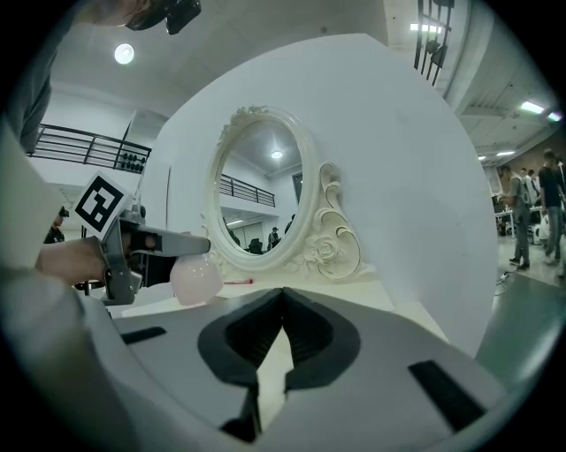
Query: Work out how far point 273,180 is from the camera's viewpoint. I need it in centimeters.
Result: I'd say 47.4 cm.
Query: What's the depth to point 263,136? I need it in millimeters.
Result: About 487 mm from the camera.
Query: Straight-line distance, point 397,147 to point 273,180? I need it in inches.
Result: 16.3 in
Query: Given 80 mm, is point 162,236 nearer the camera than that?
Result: No.
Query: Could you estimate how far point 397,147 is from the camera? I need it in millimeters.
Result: Estimated at 280 mm.
